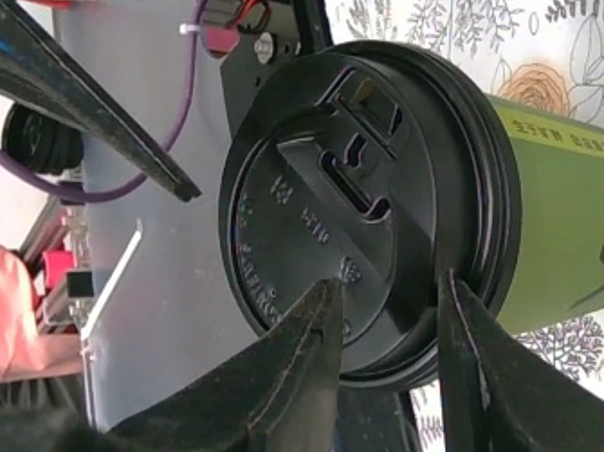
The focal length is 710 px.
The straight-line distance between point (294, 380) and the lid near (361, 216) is 2.9 inches.
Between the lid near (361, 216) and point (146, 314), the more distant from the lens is point (146, 314).
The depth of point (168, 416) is 3.2 inches.
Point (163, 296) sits 24.6 inches from the camera.
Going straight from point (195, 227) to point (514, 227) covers 16.9 inches.
